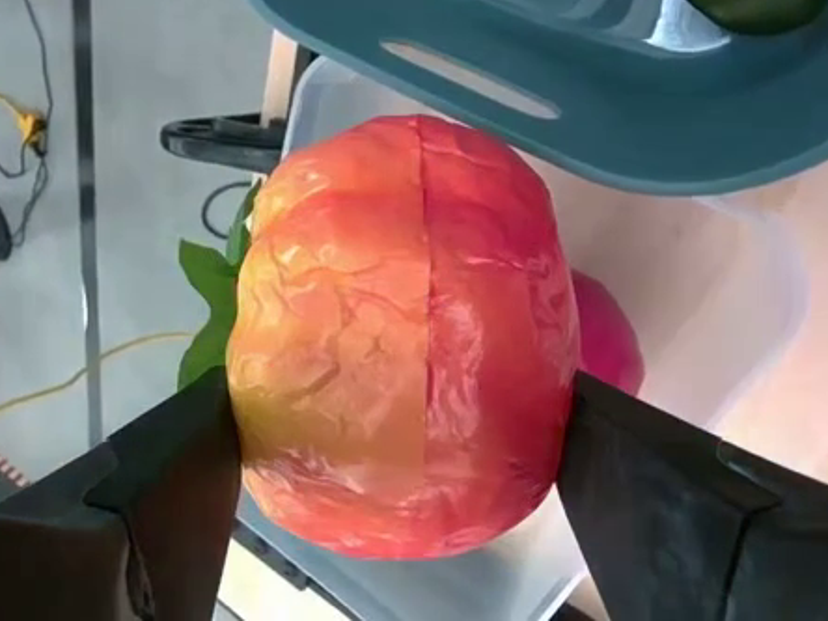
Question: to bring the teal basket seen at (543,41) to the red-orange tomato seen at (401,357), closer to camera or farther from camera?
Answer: closer

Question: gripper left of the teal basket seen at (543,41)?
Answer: yes

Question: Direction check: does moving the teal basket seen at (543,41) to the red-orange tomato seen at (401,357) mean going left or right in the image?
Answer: left

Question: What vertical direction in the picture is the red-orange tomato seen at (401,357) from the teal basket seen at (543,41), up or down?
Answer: down

